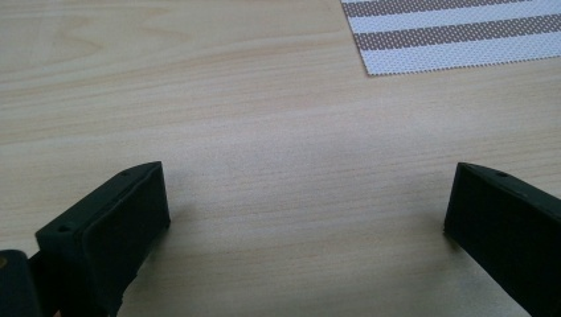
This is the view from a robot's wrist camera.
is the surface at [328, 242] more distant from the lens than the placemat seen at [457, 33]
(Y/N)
N
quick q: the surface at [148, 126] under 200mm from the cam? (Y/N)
Y
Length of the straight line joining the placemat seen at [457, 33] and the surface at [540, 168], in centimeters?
It's about 7.1cm.
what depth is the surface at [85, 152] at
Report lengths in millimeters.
110mm from the camera.
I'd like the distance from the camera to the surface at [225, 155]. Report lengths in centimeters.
10.8cm or so.
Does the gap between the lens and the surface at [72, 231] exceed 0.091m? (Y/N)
N
